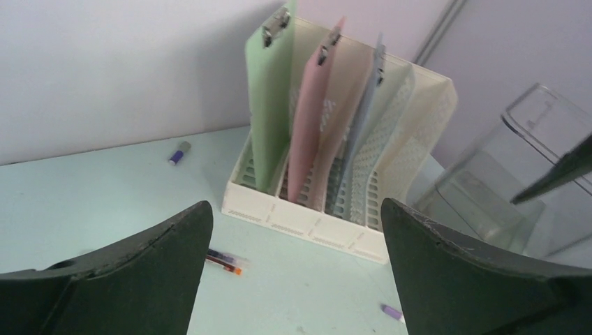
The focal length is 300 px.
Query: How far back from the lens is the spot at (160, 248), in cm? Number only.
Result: 9.4
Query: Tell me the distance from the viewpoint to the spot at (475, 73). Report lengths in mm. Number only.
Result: 774
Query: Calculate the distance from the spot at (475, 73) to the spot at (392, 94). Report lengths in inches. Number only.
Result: 13.8
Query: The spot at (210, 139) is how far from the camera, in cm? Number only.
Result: 65.2
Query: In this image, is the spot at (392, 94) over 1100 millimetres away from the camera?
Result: no
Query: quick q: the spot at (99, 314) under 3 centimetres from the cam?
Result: no
